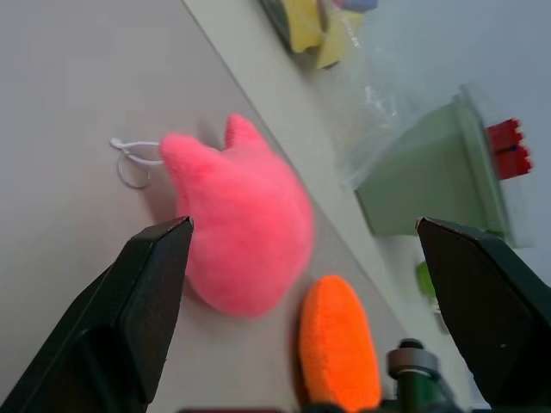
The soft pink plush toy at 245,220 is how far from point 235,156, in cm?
3.3 cm
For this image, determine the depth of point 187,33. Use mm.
227 mm
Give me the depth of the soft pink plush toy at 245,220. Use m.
0.146 m
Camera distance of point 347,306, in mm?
236 mm
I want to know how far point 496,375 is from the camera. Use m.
0.067 m
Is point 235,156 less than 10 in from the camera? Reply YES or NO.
YES
